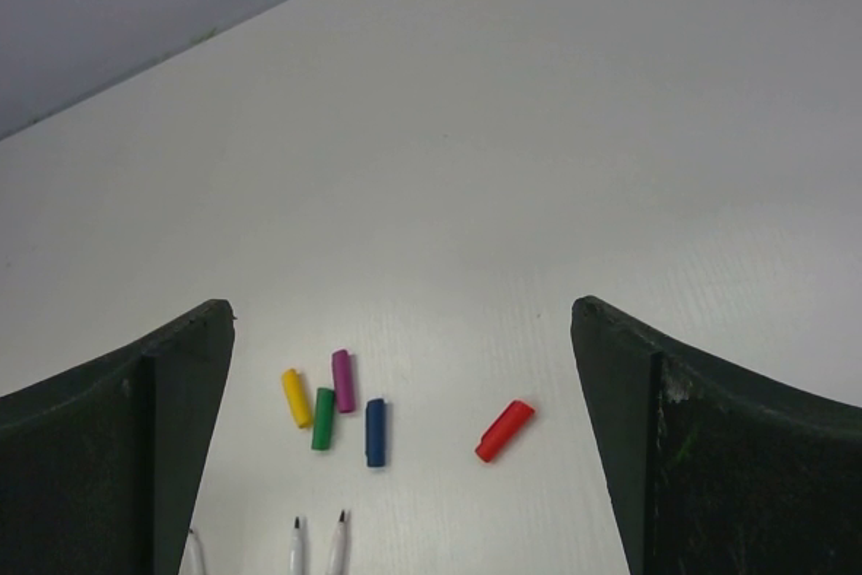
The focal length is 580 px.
If a scanner moves across this frame right to left, which of the magenta cap near <342, 365> or the red cap near <517, 415> gets scanned earlier?
the red cap
Which direction, left or right, would a camera pan that heads toward the yellow cap near <299, 404>?
left
Would a block dropped immediately to the image-left of the yellow cap near <299, 404> crowd the space between the yellow cap near <299, 404> and the red cap near <517, 415>?
no
